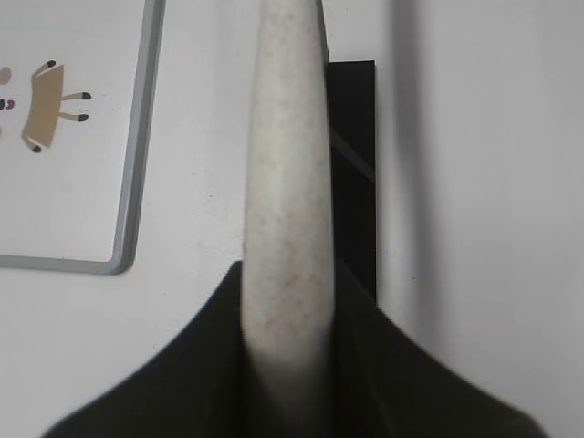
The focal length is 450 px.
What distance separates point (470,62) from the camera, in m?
0.289 metres
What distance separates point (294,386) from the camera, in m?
0.085 metres
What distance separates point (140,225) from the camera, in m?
0.301 metres
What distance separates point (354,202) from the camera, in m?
0.279 metres
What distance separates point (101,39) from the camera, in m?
0.320 metres
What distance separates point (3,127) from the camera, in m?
0.319 metres
